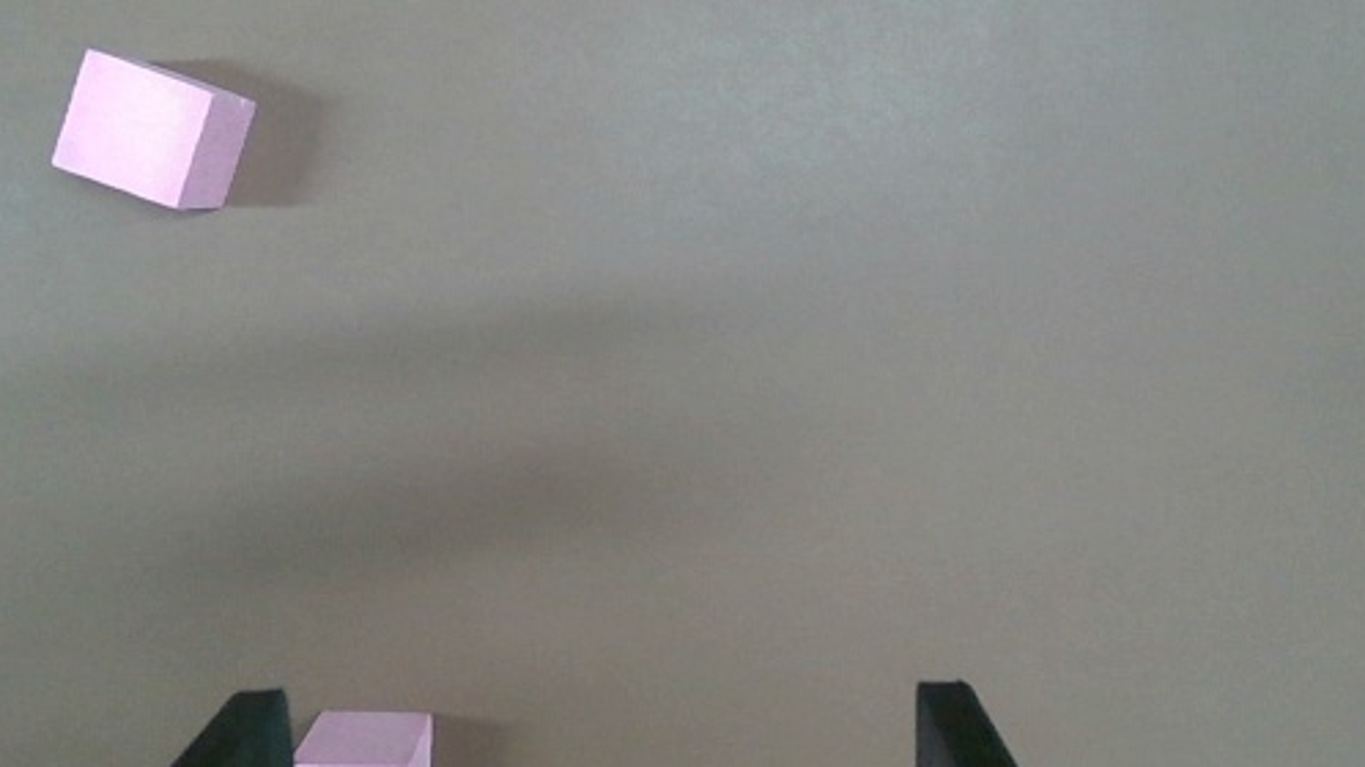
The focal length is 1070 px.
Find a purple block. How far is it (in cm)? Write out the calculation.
Pixel: (157, 132)
Edges: (133, 192), (172, 75)
Size in the image = sqrt((172 - 133)^2 + (192 - 75)^2) = 123 px
True size: about 5.9 cm
Depth = focal length * true size / size in the image = 1070 * 5.9 / 123 = 51.3 cm
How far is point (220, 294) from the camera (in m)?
0.571
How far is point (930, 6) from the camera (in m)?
0.559
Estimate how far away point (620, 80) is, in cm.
56.1
